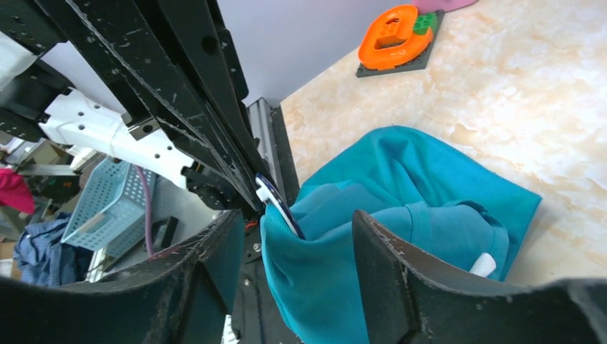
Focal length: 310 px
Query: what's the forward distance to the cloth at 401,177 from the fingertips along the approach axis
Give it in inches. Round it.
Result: About 7 inches.
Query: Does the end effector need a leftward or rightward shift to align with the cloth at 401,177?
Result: Right.
